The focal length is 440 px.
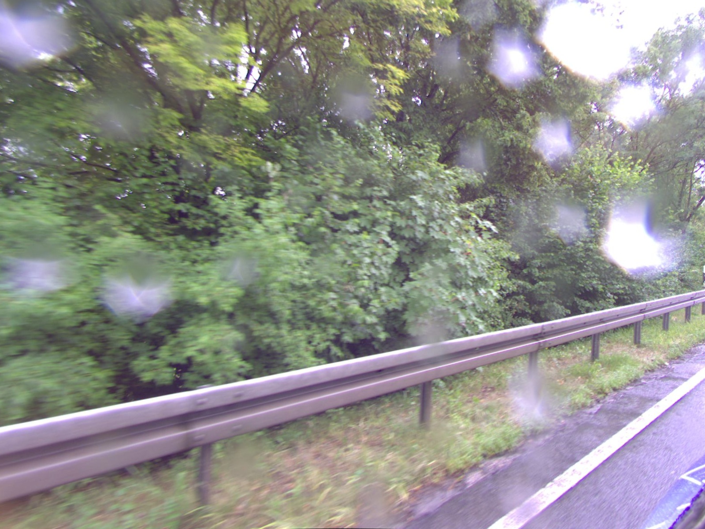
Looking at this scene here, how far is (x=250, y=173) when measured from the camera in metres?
6.19

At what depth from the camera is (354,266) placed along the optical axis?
15.1 feet

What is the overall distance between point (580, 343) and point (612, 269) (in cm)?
190

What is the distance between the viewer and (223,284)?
3220 millimetres

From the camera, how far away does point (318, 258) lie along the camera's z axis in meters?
4.22

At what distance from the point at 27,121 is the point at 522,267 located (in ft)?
28.7

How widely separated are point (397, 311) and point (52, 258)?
12.1 feet

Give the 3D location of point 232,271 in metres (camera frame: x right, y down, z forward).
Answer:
(-1.01, 0.06, 3.64)

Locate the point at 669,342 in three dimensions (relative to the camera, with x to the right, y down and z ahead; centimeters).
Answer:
(541, 128, 761)

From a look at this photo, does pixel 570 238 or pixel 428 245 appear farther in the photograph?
pixel 570 238

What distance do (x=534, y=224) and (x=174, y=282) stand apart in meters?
7.88

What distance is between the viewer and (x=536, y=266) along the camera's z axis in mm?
8974

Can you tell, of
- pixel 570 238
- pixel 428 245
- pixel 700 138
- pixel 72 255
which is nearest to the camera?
pixel 72 255

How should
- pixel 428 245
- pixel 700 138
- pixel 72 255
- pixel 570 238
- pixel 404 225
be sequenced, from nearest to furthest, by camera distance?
pixel 72 255
pixel 404 225
pixel 428 245
pixel 570 238
pixel 700 138

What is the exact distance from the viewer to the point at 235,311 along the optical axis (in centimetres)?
379

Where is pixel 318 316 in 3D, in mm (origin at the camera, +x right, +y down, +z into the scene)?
(-371, 543, 4781)

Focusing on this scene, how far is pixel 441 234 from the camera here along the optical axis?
6063 millimetres

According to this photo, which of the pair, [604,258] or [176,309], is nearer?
[176,309]

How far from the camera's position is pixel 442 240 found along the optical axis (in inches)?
237

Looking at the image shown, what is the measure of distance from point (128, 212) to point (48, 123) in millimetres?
1280

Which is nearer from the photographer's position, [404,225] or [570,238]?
[404,225]

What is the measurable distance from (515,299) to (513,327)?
0.71 metres

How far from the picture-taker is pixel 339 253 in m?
4.99
